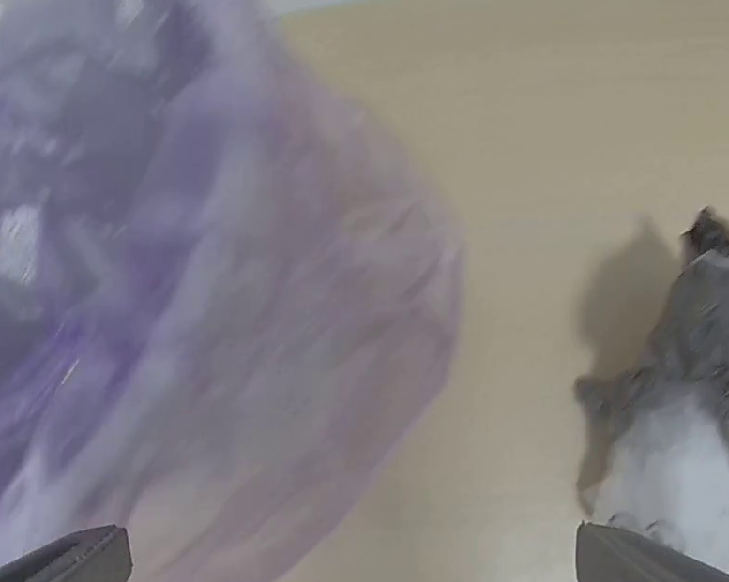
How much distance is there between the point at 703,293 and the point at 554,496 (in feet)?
0.524

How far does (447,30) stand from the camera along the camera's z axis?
0.414 meters

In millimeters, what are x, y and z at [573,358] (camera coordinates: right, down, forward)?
(142, 45, 314)

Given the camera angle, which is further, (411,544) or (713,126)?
(713,126)

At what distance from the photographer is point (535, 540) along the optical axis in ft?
0.929

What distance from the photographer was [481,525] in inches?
11.53

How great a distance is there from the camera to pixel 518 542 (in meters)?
0.285

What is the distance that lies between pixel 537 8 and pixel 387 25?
0.141 meters

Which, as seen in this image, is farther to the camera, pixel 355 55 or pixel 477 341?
pixel 355 55

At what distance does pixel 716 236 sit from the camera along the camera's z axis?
0.245m

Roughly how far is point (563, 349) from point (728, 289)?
0.414 feet

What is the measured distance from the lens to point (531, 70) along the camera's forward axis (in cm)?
38.6

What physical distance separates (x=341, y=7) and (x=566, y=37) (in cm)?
21.7

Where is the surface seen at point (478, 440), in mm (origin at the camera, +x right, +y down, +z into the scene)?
(76, 98, 310)

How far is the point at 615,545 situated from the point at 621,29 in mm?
457

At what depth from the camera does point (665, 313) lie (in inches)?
8.98

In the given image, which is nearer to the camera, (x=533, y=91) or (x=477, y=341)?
(x=477, y=341)

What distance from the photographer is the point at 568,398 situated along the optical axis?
0.307m

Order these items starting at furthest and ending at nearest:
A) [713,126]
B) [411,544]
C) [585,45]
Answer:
[585,45]
[713,126]
[411,544]

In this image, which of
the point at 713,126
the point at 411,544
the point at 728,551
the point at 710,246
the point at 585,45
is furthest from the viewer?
the point at 585,45

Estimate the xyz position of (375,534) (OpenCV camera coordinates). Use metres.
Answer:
(0.009, 0.162, 0.303)

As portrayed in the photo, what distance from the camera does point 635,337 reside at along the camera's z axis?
310mm

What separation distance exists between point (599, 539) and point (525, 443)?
233 millimetres
